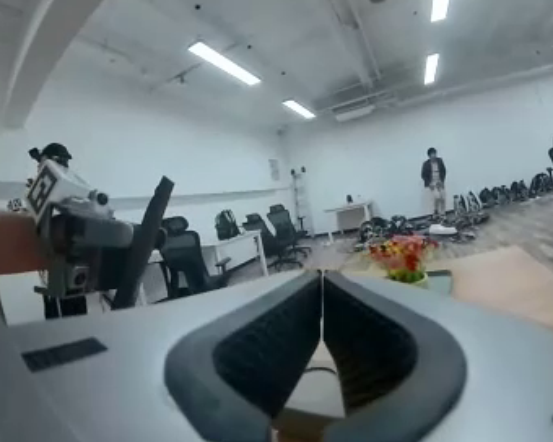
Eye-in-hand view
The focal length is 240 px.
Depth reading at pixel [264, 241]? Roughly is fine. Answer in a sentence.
The camera is 4.3m from pixel [264, 241].
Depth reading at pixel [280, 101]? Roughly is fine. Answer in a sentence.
The camera is 4.8m from pixel [280, 101].
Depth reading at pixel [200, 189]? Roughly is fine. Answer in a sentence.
The camera is 4.1m from pixel [200, 189].
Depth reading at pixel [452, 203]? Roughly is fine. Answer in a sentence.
The camera is 4.5m from pixel [452, 203].
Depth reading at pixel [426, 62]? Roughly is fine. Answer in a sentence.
The camera is 2.8m from pixel [426, 62].
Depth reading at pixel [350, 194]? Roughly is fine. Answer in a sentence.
The camera is 5.6m from pixel [350, 194].
